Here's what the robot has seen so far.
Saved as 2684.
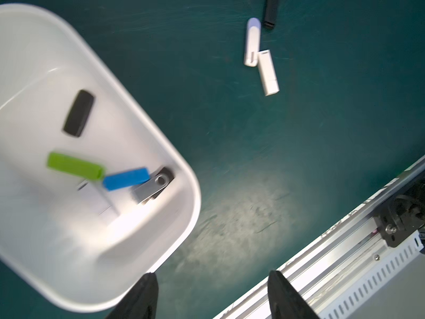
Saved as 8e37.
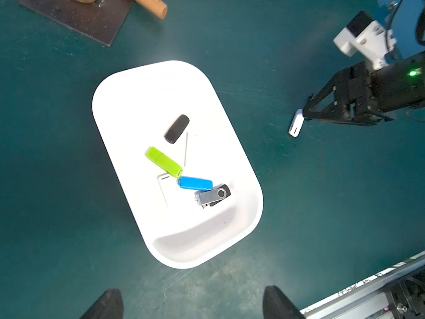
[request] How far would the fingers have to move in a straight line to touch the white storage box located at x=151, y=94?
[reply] approx 278 mm
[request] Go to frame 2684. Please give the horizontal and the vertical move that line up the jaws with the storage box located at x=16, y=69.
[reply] Just 187 mm to the left and 89 mm up.
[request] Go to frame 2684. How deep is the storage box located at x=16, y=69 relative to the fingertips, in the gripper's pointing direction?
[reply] 127 mm or so.
